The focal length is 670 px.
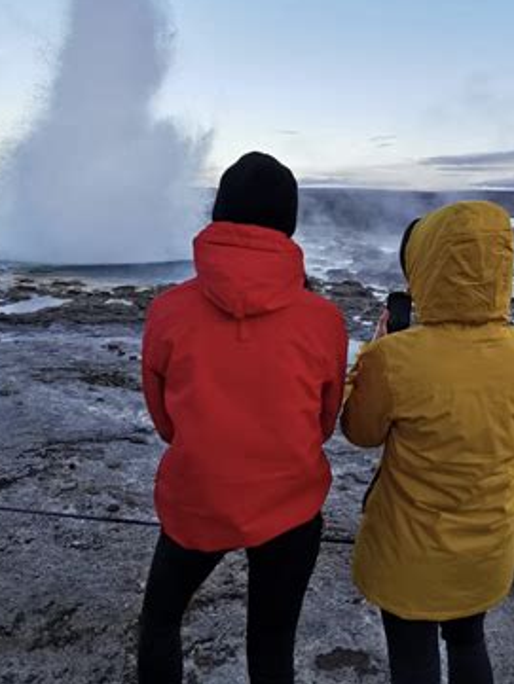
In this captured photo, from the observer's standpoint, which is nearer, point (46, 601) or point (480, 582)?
point (480, 582)

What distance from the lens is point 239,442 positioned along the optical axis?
188 cm

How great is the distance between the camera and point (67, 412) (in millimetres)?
6806

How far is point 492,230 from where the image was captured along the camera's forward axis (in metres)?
1.87

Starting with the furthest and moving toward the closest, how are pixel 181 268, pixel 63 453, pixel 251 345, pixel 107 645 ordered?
pixel 181 268, pixel 63 453, pixel 107 645, pixel 251 345

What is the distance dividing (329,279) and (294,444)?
665 inches

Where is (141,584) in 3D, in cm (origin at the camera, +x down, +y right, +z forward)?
(132, -63, 386)

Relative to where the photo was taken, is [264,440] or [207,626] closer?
[264,440]

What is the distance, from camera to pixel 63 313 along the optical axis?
489 inches

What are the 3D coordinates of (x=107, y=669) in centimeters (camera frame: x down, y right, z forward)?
(146, -66, 320)

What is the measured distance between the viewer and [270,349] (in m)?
1.85

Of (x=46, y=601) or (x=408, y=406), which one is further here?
(x=46, y=601)

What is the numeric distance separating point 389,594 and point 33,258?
67.1ft

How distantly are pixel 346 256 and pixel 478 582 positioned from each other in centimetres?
2353

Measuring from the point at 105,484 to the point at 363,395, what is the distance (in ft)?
11.5

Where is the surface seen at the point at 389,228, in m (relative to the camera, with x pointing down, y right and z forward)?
(-7.13, 8.31, 40.92)

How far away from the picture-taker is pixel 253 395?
6.13 ft

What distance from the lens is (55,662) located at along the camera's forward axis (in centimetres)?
326

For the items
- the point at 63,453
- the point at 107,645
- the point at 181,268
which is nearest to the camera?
the point at 107,645

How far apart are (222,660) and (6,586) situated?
1333 mm

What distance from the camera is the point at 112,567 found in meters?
4.02

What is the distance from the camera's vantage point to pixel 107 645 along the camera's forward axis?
3366 mm

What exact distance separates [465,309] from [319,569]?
252cm
